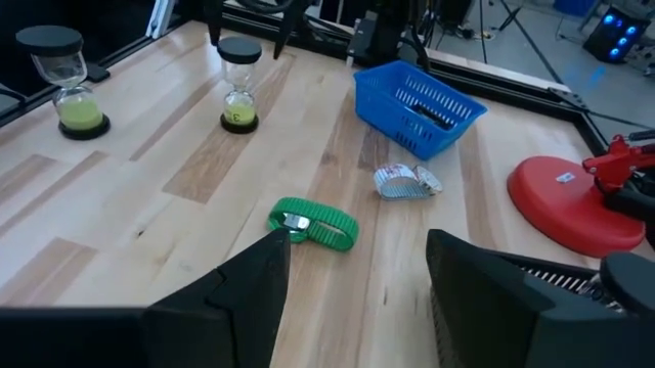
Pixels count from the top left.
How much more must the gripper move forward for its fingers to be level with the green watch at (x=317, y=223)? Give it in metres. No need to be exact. Around 0.18 metres
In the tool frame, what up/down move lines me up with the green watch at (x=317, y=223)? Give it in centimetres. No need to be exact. 9 centimetres down
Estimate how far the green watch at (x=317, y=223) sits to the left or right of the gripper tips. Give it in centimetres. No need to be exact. 2 centimetres left
